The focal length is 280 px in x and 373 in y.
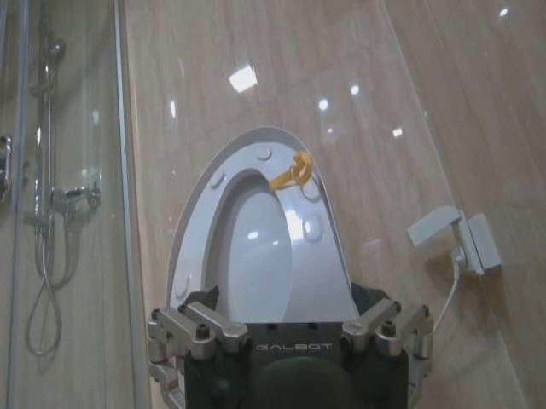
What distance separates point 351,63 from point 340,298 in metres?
0.67

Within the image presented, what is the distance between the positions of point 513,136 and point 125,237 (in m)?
1.11

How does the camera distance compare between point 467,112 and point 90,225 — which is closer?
point 467,112

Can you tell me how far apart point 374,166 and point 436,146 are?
0.16m

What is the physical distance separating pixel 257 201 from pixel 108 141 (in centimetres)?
85.2

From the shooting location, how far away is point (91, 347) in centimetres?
86.6

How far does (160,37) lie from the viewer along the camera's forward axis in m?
1.19

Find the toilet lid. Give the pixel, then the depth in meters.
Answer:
[194, 230], 0.652 meters

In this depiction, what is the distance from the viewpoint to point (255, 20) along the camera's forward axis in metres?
1.06

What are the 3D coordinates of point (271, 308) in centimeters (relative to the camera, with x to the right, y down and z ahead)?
(-1.1, 14.3, 55.1)

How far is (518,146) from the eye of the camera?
394mm

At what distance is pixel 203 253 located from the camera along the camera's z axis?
609 millimetres

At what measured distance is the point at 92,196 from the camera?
3.557 feet

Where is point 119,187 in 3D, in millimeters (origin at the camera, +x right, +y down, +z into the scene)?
(-628, -71, 1092)

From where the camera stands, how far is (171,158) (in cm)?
107.9

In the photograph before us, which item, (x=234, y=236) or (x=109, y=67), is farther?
(x=109, y=67)

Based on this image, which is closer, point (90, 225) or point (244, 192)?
point (244, 192)

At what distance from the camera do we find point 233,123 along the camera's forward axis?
1.02 m
